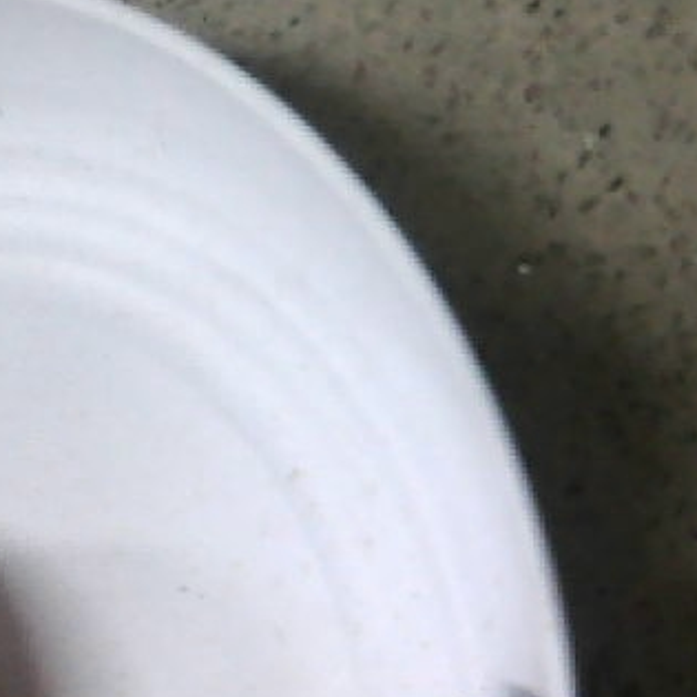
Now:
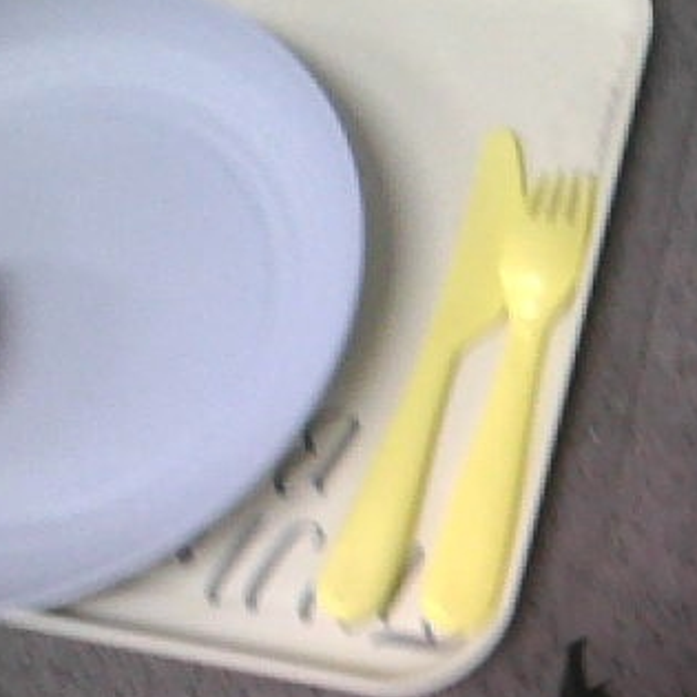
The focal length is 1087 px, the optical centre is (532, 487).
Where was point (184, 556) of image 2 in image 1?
out of view
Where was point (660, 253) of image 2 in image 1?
out of view
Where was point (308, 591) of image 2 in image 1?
out of view
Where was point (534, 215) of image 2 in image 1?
out of view
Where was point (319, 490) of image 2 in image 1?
out of view
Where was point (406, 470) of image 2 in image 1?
out of view
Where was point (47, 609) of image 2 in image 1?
out of view
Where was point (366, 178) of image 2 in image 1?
out of view
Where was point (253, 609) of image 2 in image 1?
out of view
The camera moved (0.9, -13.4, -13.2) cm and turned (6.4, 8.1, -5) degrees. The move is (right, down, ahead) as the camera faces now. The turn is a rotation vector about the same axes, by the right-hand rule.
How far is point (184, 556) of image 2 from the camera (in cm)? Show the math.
Same point in image 1: out of view, so can't triangulate
Depth ≈ 32.6 cm
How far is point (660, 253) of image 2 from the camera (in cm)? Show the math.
Same point in image 1: out of view, so can't triangulate
Depth ≈ 34.5 cm
